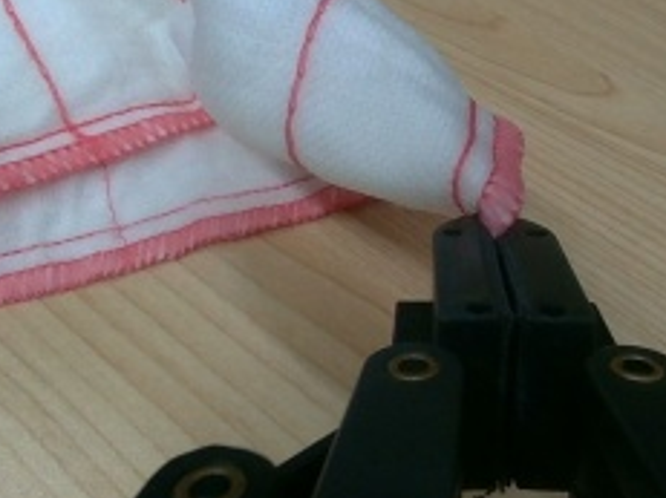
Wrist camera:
quick q: the spot at (474, 194) farther from cam than the spot at (635, 156)? True or false?
=> False
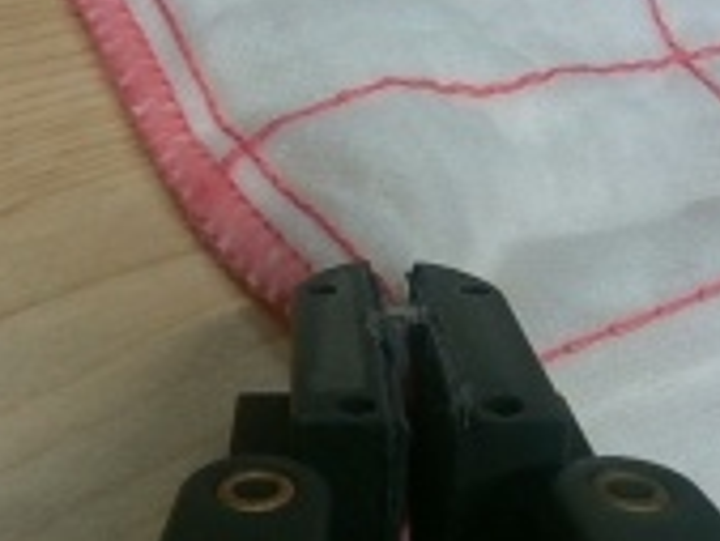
quick q: the red hem at pixel (125, 40) farther from cam than the spot at (274, 500)? True or false?
=> True
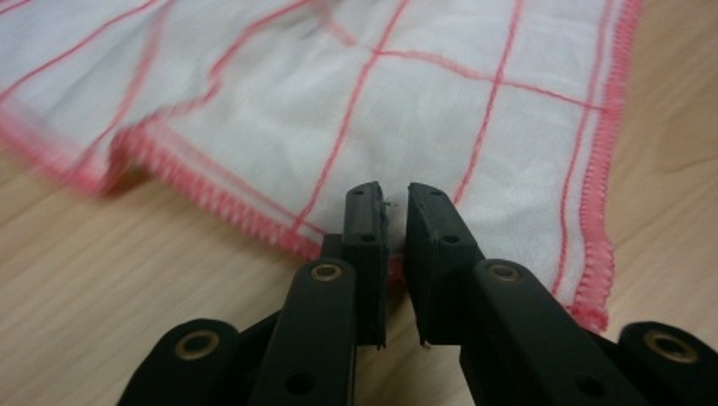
quick q: the spot at (90, 261) farther from cam than the spot at (31, 85)? True or false?
=> False
